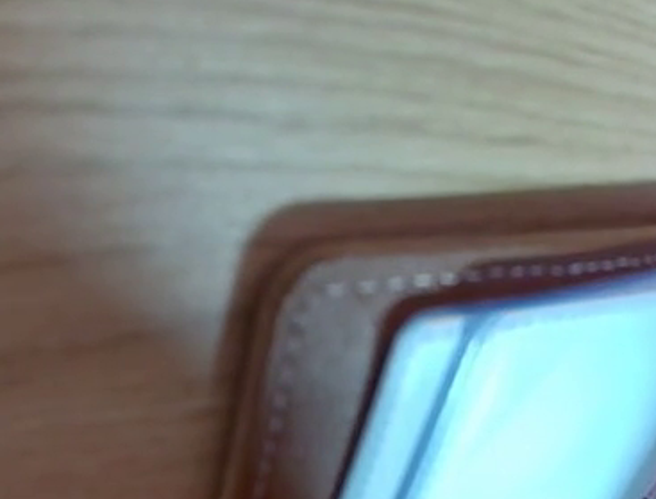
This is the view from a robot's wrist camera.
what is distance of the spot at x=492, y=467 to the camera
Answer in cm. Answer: It's about 8.9 centimeters away.
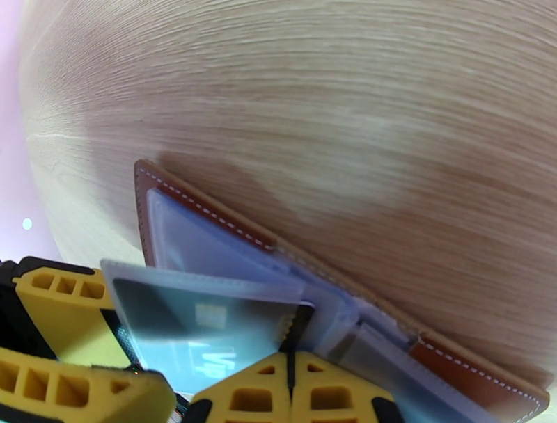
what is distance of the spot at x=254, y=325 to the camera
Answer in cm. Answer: It's about 7.7 centimeters away.
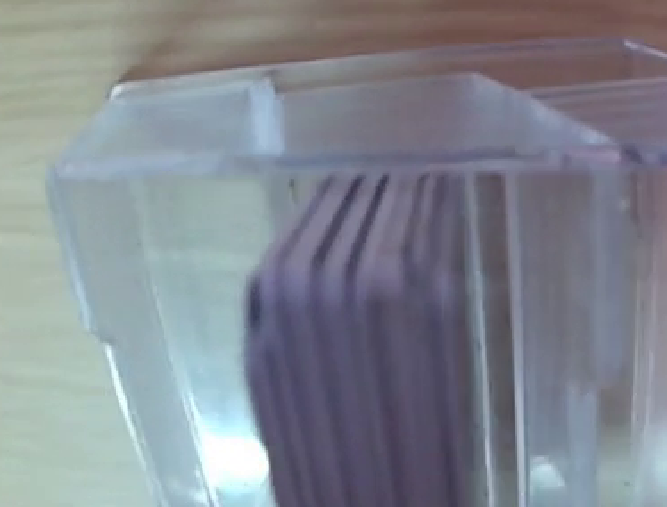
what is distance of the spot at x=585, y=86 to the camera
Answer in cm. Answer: It's about 11.2 centimeters away.
